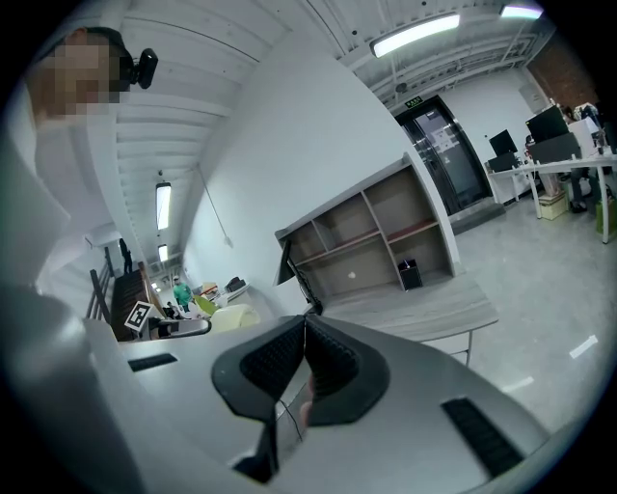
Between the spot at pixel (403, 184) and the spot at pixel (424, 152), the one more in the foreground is the spot at pixel (403, 184).
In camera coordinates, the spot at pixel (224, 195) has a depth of 150.2 cm.
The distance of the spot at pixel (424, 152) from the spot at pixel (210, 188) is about 394.9 cm.
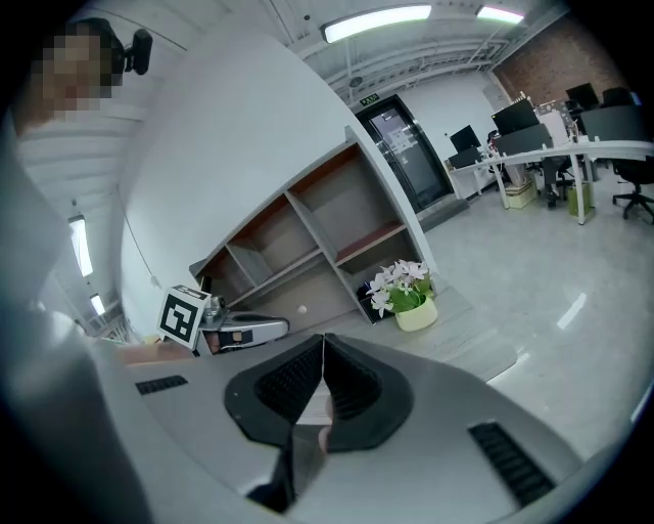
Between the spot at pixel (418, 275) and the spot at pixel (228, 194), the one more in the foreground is the spot at pixel (418, 275).
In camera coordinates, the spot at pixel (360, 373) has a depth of 6.8 cm.
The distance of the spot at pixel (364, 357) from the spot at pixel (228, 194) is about 79.1 cm.
